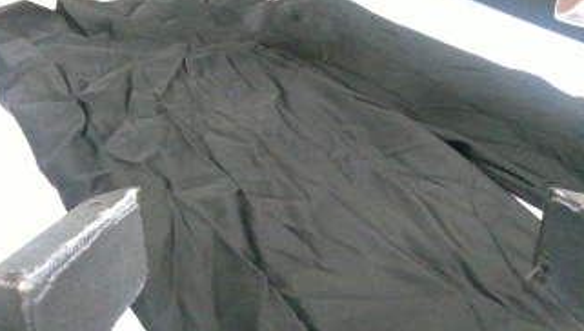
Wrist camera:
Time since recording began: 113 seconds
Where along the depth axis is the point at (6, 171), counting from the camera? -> It's about 198 millimetres away.
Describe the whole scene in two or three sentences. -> A dark, creased piece of fabric, possibly a garment, is spread over a white surface and fills most of the view. Two dark gripper fingers with worn edges reach in at the lower left and right. Part of another object is just visible in the top right corner.
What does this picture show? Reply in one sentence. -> A wrinkled dark cloth item lies on a white surface, seen between two dark gripper fingers.
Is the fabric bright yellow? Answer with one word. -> No
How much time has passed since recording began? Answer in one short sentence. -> 113 seconds have passed since recording began.
